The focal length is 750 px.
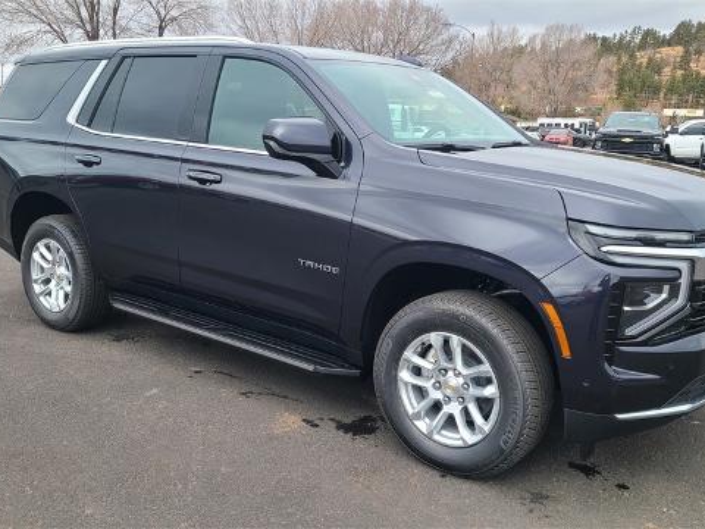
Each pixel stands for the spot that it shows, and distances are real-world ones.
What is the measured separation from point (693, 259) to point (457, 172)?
39.4 inches

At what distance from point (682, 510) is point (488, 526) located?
825 millimetres

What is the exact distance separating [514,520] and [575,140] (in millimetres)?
28272

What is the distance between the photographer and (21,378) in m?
4.25

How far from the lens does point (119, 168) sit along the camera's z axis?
4.45m

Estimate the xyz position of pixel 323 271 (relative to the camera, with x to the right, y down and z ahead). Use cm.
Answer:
(-13, 3, 355)

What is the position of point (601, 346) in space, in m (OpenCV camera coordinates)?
(0.94, 0.31, 2.84)

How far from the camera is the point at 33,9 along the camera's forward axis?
38.9 metres

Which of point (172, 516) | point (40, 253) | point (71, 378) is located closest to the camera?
point (172, 516)

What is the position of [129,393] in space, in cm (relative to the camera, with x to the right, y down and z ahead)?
(-121, 70, 411)

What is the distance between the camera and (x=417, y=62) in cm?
508

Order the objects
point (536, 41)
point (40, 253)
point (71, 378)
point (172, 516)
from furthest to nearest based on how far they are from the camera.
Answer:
point (536, 41) → point (40, 253) → point (71, 378) → point (172, 516)

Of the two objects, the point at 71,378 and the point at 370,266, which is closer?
the point at 370,266

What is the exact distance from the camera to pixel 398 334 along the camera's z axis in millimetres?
3336

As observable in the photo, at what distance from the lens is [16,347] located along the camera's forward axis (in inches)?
188

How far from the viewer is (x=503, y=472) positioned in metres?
3.20

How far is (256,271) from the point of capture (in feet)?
12.5

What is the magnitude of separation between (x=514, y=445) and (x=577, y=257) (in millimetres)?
818

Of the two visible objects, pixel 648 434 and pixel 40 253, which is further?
pixel 40 253

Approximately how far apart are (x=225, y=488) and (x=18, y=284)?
413cm

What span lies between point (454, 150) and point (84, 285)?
2.60m

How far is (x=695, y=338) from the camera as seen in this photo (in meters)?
2.94
